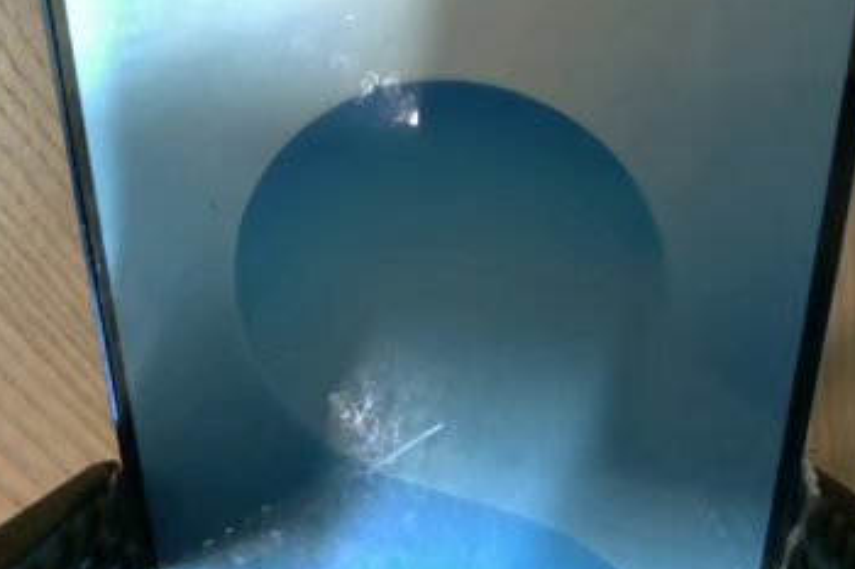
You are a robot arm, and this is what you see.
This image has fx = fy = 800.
Query: Fingertips: closer than 100mm to the phone at (465, 28)?
a: Yes
b: No
Result: a
